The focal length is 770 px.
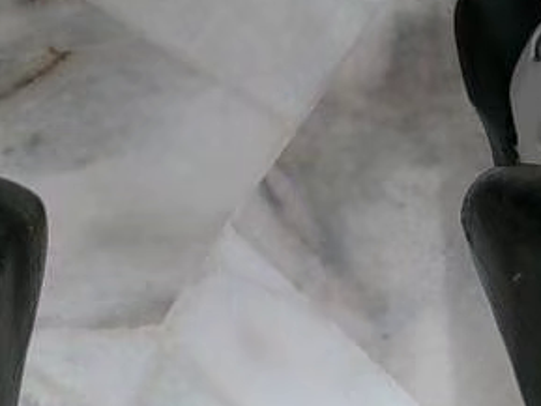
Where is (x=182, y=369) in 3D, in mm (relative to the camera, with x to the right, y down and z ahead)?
(-78, 147, 690)

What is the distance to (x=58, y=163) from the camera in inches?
25.60

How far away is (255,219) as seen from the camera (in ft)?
2.13

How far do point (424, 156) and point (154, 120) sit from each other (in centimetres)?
22.2

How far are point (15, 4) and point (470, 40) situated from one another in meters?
0.37

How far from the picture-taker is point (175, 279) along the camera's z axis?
66.9 centimetres

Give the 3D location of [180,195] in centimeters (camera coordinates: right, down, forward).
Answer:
(-7.6, -0.7, 65.0)

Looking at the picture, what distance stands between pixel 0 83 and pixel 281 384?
1.172 feet

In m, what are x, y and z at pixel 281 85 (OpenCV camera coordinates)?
(0.009, -0.096, 0.620)

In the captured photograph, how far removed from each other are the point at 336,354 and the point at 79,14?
0.36 m

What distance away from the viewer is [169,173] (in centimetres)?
64.5

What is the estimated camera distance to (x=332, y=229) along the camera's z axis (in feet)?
2.13

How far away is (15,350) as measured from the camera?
88mm

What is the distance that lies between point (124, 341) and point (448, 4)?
0.40 m

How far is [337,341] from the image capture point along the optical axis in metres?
0.67

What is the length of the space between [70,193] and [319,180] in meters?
0.21

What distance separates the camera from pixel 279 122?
62.8 centimetres

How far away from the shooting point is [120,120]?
63.7 centimetres
